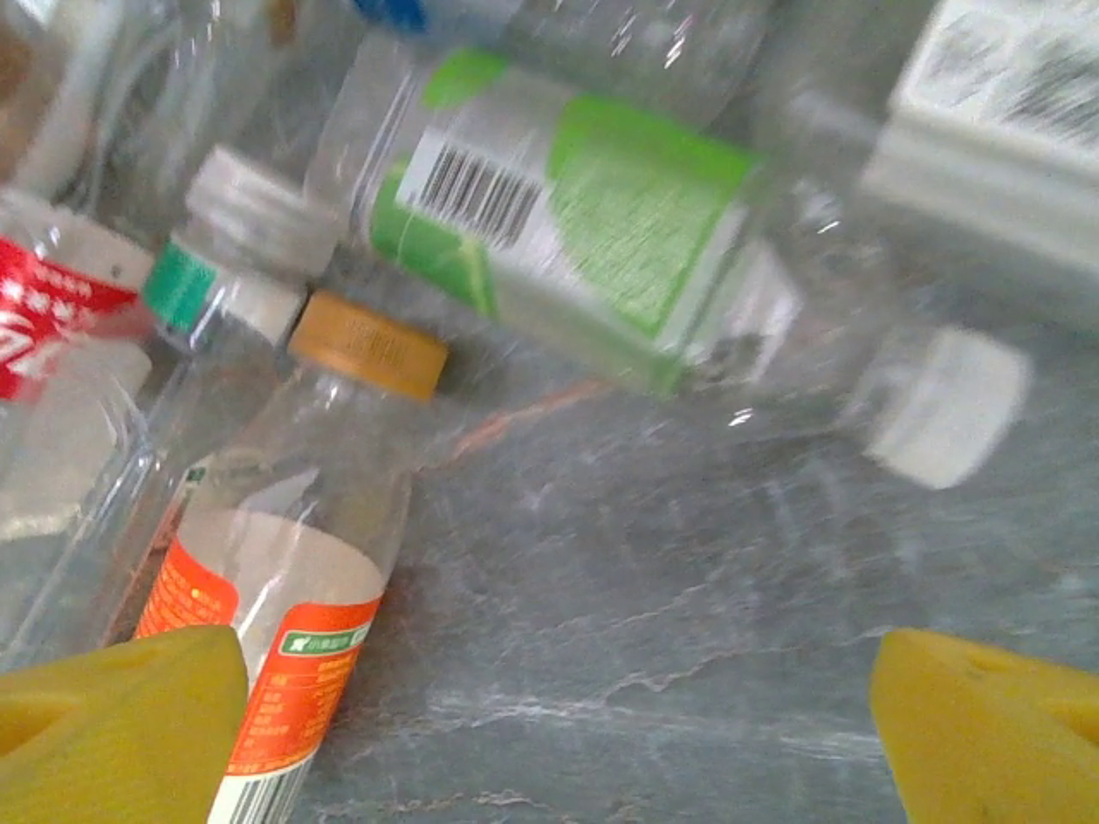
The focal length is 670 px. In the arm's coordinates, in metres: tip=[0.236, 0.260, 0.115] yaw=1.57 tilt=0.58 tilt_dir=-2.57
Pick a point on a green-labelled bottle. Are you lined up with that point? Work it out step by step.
Green-labelled bottle: pixel (584, 225)
Going straight down, the gripper lands at: (677, 541)
Offset right in the picture ≈ -0.008 m
Offset up in the picture ≈ 0.073 m
Picture right, in the arm's axes = (cos(yaw), sin(yaw)) = (cos(1.57), sin(1.57)) = (0.001, 1.000)
Picture up, in the arm's axes = (-sin(yaw), cos(yaw)) = (-1.000, 0.001)
Move = offset right · picture right + offset up · picture up = -0.008 · (0.001, 1.000) + 0.073 · (-1.000, 0.001) = (-0.073, -0.008) m
Target = tip + move = (0.236, 0.260) + (-0.073, -0.008) = (0.163, 0.252) m
Length of the move = √((-0.073)² + (-0.008)²) = 0.073 m
Lined up (within 0.02 m)? 0.073 ≥ 0.02, so no
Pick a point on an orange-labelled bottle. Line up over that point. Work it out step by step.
Orange-labelled bottle: pixel (284, 637)
Going straight down, the gripper lands at: (677, 541)
Offset right in the picture ≈ -0.090 m
Offset up in the picture ≈ -0.020 m
Picture right, in the arm's axes = (cos(yaw), sin(yaw)) = (cos(1.57), sin(1.57)) = (0.001, 1.000)
Picture up, in the arm's axes = (-sin(yaw), cos(yaw)) = (-1.000, 0.001)
Move = offset right · picture right + offset up · picture up = -0.090 · (0.001, 1.000) + (-0.020) · (-1.000, 0.001) = (0.020, -0.090) m
Target = tip + move = (0.236, 0.260) + (0.020, -0.090) = (0.256, 0.170) m
Length of the move = √(0.020² + (-0.090)²) = 0.092 m
Already lined up (within 0.02 m)? 0.092 ≥ 0.02, so no
